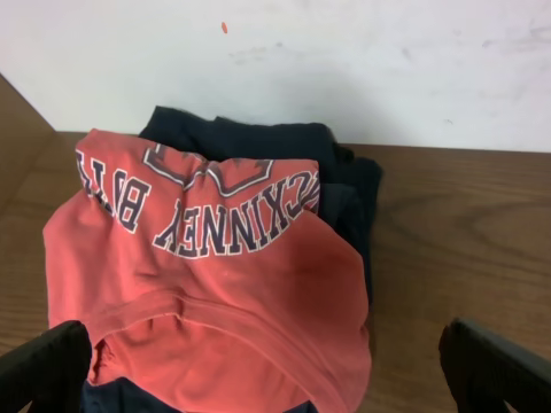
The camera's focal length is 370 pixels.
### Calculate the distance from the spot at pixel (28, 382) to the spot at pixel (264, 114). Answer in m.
0.423 meters.

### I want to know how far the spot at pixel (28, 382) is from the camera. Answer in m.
0.070 meters.

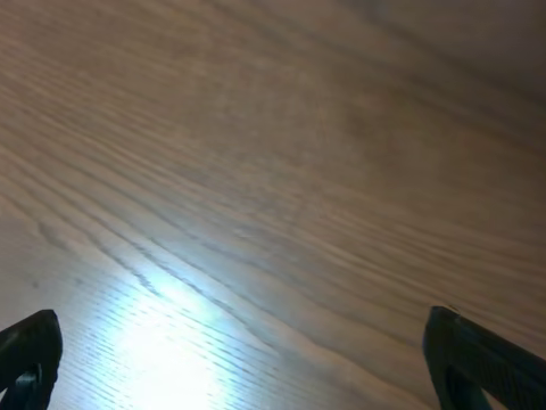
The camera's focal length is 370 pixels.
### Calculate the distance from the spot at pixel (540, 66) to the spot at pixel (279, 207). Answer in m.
0.181 meters.

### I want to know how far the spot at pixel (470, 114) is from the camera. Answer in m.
0.243 meters.

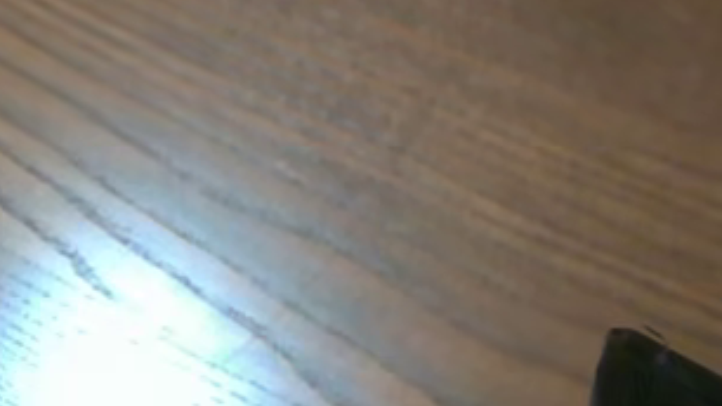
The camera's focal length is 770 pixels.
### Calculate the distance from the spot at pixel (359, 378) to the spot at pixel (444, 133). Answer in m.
0.085 meters.

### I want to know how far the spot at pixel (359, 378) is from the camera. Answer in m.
0.264 meters.

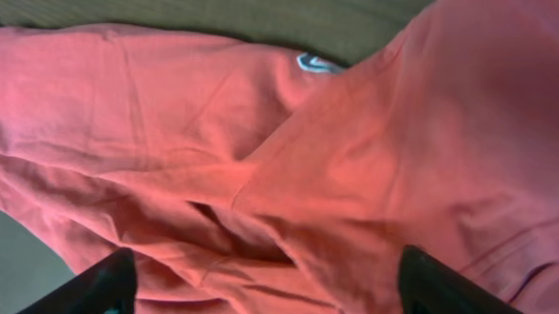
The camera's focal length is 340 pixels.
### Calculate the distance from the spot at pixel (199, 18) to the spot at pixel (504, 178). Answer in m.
0.220 meters.

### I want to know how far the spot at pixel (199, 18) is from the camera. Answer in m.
0.251 meters.

